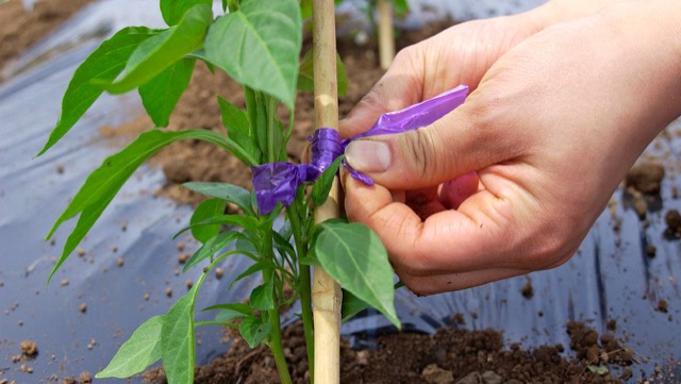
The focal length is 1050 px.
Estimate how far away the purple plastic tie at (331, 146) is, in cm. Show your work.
Endpoints: (256, 203), (465, 85)
Physical span ≈ 7.3 cm
Apparent span = sqrt((465 - 256)^2 + (203 - 85)^2) = 240 px
Distance from the camera = focal length * physical span / apparent span = 1050 * 7.3 / 240 = 31.9 cm
